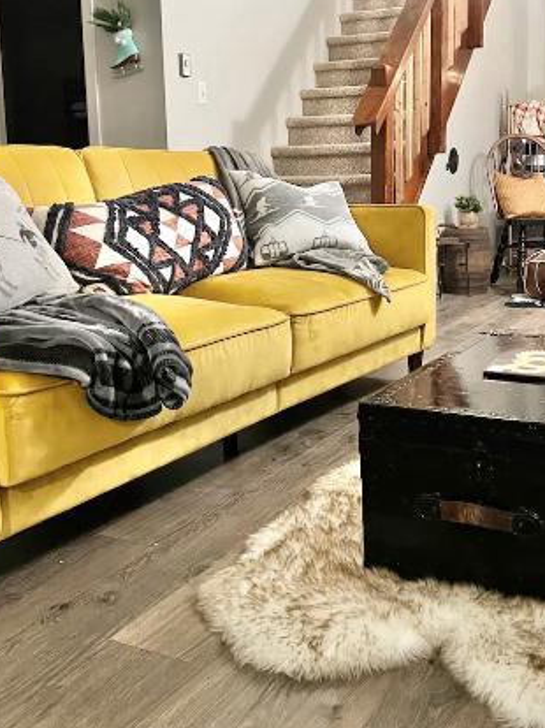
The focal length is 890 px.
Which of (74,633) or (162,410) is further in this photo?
(162,410)

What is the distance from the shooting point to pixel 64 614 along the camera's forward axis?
1767mm

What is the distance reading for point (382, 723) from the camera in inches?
54.3

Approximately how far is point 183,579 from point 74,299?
68 cm

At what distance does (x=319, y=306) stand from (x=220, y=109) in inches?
94.0

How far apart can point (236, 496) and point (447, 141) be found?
12.9ft

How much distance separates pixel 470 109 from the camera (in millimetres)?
6005

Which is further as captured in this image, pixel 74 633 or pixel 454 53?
pixel 454 53

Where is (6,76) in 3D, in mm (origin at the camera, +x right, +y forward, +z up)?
(-2053, 6831, 2218)

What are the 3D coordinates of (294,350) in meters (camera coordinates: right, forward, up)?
(0.06, 2.60, 0.04)

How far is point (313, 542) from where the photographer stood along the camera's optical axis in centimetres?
194

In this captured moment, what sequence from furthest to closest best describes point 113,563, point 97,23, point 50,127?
1. point 50,127
2. point 97,23
3. point 113,563

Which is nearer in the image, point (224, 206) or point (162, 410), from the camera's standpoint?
point (162, 410)

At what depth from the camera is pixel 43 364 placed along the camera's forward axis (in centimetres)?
178

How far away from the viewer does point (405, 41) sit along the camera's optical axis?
4.19 meters

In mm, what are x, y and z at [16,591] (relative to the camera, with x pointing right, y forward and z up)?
(-516, 1875, -458)

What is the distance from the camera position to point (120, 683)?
1528mm

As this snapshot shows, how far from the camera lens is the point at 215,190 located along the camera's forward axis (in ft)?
10.2

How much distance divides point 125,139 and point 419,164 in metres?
1.53

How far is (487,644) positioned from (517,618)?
10 cm

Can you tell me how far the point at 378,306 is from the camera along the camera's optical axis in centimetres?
301

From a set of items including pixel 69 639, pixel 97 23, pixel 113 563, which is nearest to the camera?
pixel 69 639

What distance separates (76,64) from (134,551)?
5740mm
